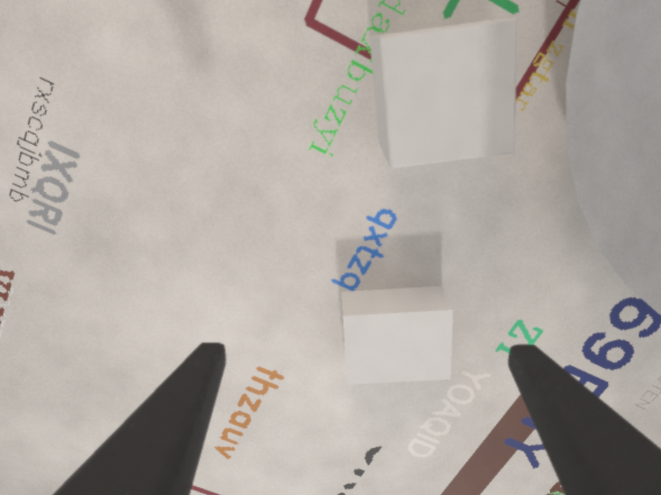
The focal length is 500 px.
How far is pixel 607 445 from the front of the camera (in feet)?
0.344

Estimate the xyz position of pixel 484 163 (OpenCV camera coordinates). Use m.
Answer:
(0.058, -0.032, 0.189)

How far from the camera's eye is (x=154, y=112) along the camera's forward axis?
7.12 inches

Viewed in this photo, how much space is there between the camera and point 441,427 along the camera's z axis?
23.8 cm

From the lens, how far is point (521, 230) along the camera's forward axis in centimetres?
20.0

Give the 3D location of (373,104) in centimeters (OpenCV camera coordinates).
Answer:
(1.6, -5.2, 18.0)

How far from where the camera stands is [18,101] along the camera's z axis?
0.588 ft

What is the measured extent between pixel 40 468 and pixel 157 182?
0.165 meters

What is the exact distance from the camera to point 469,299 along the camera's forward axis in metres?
0.212

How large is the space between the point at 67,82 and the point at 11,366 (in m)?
0.131

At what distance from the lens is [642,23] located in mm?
159

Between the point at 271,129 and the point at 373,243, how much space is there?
6.0cm

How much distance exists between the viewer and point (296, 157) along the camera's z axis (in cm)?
18.8

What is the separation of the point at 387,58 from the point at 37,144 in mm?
134
